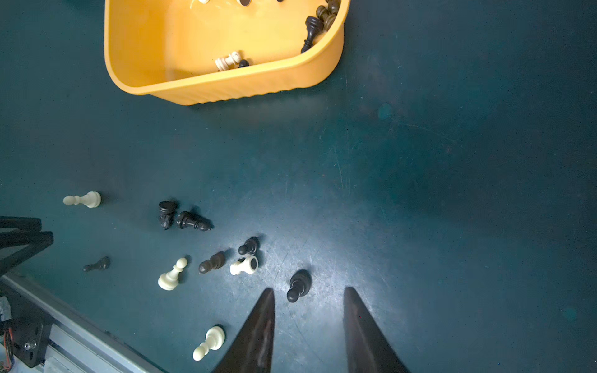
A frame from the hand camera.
What should the robot do to move the toppled white pawn seen at x=90, y=200 to where the shallow yellow-orange plastic storage box seen at x=166, y=39 is? Give the distances along the camera's left/right, up/down and forward/back. In millimeters, please. Roughly is fine. 125 millimeters to the right, 191 millimeters up, 28 millimeters back.
For the cream-white turned pawn seen at x=168, y=278 to come in line with the fixed gripper, does it have to move right? True or false? True.
